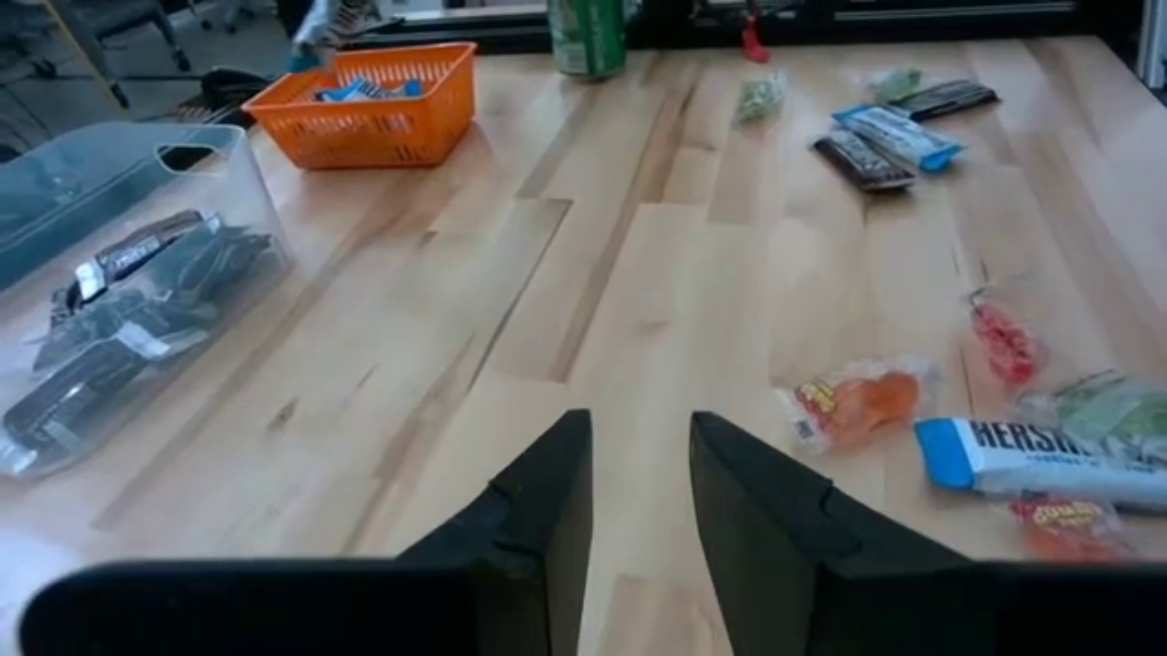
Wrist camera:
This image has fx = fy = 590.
- How wide is the orange-wrapped candy at (865, 398) where the fingers would close on it? A rough figure will do.
- About 29 millimetres.
- The orange-wrapped candy at (865, 398) is how far from the camera? A rough figure will do.
- About 225 millimetres.
